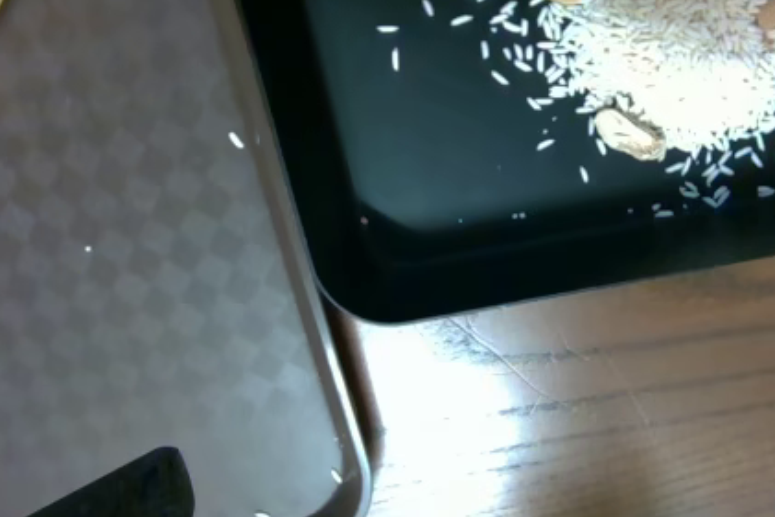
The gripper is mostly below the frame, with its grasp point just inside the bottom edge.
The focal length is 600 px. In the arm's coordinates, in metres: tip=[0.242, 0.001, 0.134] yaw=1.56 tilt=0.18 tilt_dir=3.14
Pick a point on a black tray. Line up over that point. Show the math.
Black tray: at (418, 168)
Going straight down, the gripper lands at: (475, 298)
Error right in the picture ≈ -0.021 m
Error up in the picture ≈ 0.043 m
Picture right, in the arm's axes = (cos(yaw), sin(yaw)) = (cos(1.56), sin(1.56)) = (0.011, 1.000)
Picture up, in the arm's axes = (-sin(yaw), cos(yaw)) = (-1.000, 0.011)
Move = error right × picture right + error up × picture up = -0.021 × (0.011, 1.000) + 0.043 × (-1.000, 0.011) = (-0.043, -0.021) m
Target = tip + move = (0.242, 0.001) + (-0.043, -0.021) = (0.199, -0.020) m
Length of the move = √((-0.043)² + (-0.021)²) = 0.048 m
Lined up before moving (within 0.02 m)? 0.048 ≥ 0.02, so no
